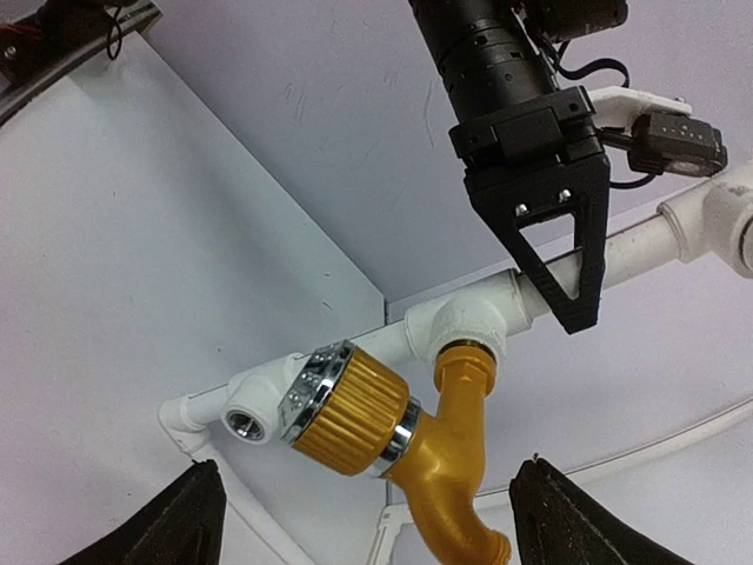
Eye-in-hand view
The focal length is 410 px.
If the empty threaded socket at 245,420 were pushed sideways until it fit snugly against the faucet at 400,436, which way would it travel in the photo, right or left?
right
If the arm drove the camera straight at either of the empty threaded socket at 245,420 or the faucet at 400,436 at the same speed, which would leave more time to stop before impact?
the empty threaded socket
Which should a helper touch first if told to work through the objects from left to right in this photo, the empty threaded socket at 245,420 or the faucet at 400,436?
the empty threaded socket
